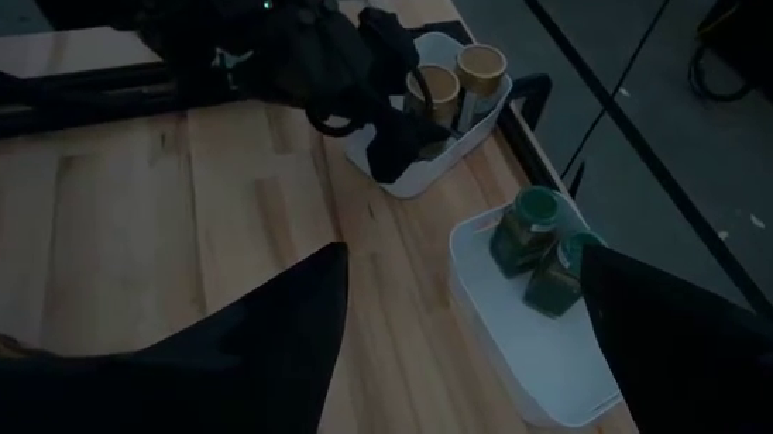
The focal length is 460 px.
Input: Quick check: width of the green jar @ (x=524, y=237)?
A: 3.1cm B: 1.9cm C: 5.1cm D: 8.3cm
Output: C
